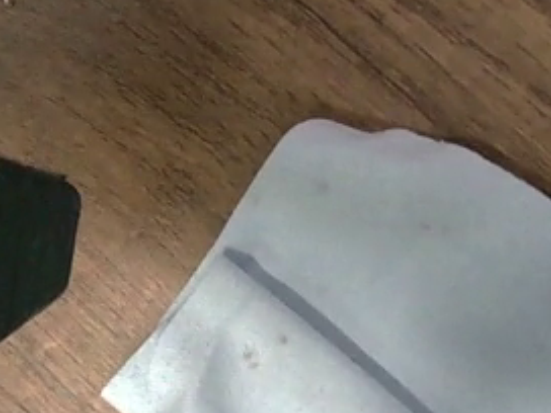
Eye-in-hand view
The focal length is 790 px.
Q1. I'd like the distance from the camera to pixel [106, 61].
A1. 5.3 inches

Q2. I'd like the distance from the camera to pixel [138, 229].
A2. 5.3 inches

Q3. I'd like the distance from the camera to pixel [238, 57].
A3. 5.0 inches

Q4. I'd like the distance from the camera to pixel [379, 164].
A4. 4.8 inches

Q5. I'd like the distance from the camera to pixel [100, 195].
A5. 5.4 inches

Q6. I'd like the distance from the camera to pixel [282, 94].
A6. 5.0 inches

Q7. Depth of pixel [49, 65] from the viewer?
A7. 5.4 inches

